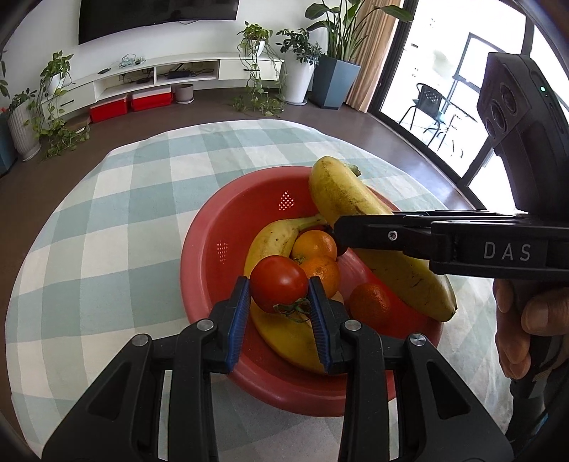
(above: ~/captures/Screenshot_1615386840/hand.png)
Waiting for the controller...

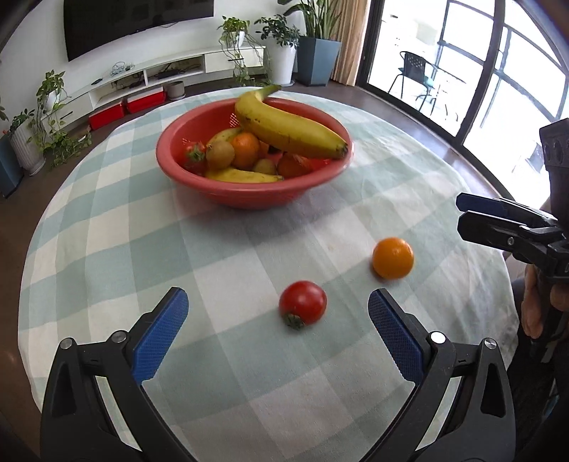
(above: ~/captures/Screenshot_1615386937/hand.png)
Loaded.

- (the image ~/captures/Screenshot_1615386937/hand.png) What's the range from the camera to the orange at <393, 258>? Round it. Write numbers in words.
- fifteen centimetres
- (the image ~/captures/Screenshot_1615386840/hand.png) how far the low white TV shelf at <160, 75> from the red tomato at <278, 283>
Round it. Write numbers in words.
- one hundred ninety-nine centimetres
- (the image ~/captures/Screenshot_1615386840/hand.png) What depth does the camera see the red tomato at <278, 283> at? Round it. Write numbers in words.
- eleven centimetres
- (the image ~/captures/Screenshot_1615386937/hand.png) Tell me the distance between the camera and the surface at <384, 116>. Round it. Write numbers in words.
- one hundred sixty-three centimetres
